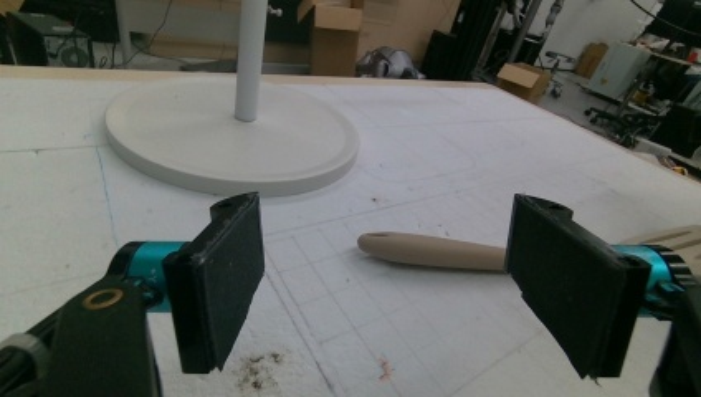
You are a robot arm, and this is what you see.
**Question:** I'd like the distance from the camera to the surface at x=534, y=88. [centimetres] Round it. Reply in plain English.
**Answer:** It's roughly 282 cm from the lens.

**Question:** depth check: the surface at x=305, y=194 beyond the surface at x=138, y=234?
**Answer:** yes

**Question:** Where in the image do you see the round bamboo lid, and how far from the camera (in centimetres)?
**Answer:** I don't see a round bamboo lid.

**Question:** Is there a spatula in this image?
**Answer:** yes

